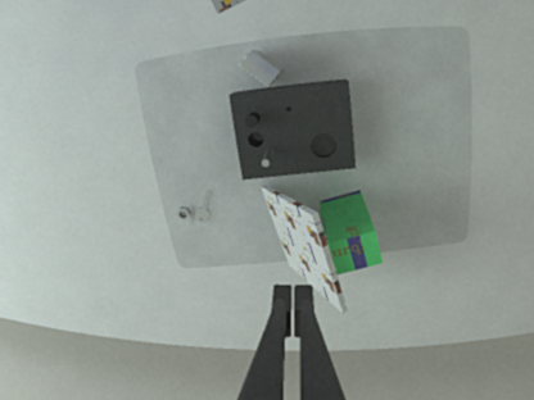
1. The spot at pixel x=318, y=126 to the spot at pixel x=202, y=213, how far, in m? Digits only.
0.231
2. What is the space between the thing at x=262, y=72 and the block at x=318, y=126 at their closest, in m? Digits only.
0.006
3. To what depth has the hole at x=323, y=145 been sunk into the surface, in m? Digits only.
0.011
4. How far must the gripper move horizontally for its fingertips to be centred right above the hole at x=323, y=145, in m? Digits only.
0.036
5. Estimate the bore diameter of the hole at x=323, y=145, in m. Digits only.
0.034
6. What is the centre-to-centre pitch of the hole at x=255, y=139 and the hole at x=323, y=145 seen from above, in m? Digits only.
0.090
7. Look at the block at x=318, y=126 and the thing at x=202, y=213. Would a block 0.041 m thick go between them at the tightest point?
Yep
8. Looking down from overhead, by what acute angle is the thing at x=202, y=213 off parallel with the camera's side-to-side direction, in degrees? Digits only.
72
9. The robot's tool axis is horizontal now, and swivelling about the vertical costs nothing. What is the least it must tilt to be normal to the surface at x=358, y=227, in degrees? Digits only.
0
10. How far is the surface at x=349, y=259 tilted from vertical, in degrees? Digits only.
90
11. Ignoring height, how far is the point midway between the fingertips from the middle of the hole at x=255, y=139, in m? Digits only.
0.063
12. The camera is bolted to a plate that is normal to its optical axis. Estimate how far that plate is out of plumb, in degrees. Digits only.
68
